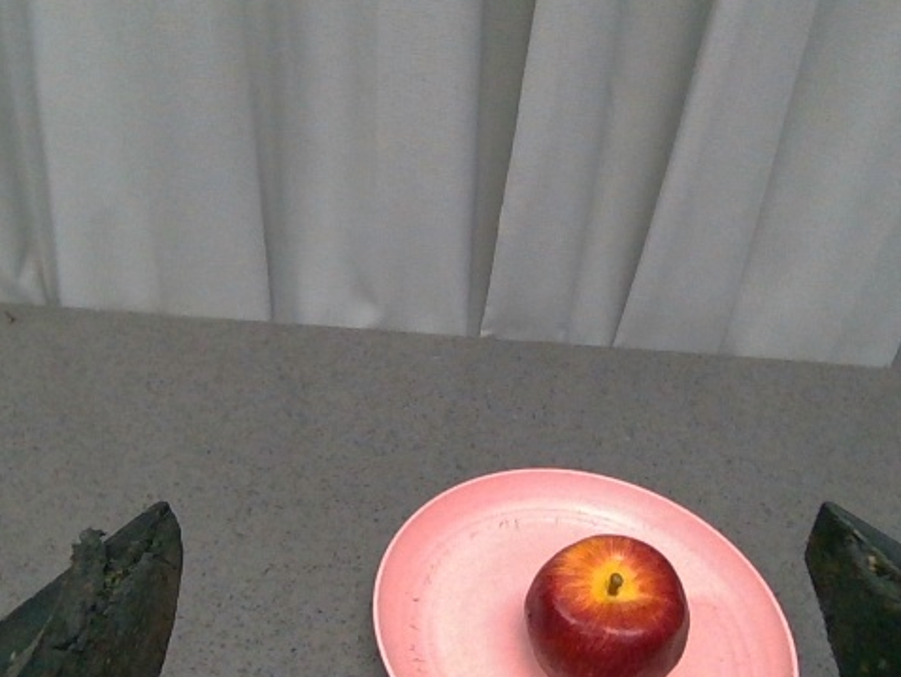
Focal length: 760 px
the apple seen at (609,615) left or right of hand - right
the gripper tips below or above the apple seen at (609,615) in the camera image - above
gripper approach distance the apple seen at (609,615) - 0.174 m
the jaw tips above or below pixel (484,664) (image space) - above
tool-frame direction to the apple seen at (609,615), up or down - down
